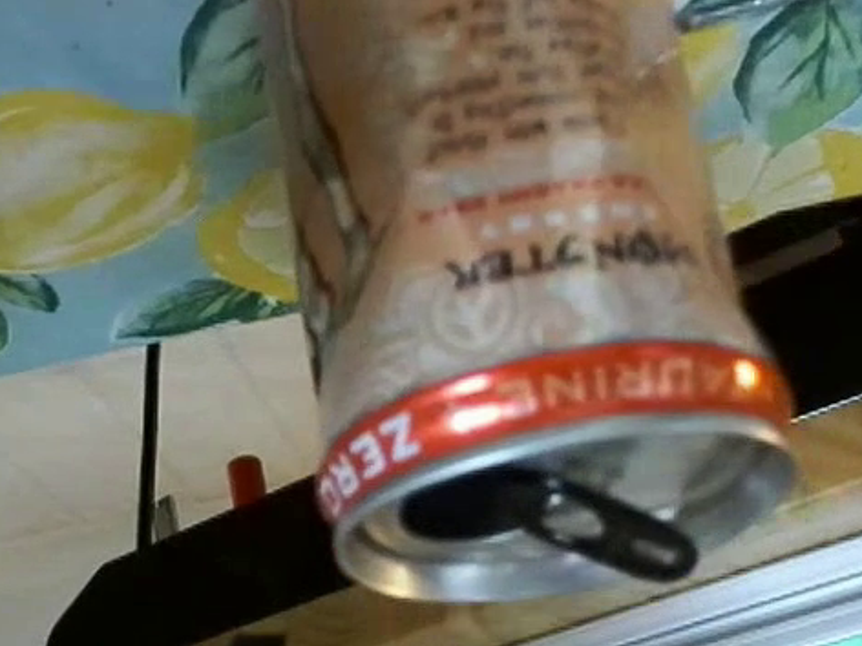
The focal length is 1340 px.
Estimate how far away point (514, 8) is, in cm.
14.7
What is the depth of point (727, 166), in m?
0.370
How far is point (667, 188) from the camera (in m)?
0.142
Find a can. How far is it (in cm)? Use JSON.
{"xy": [554, 400], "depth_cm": 13.0}
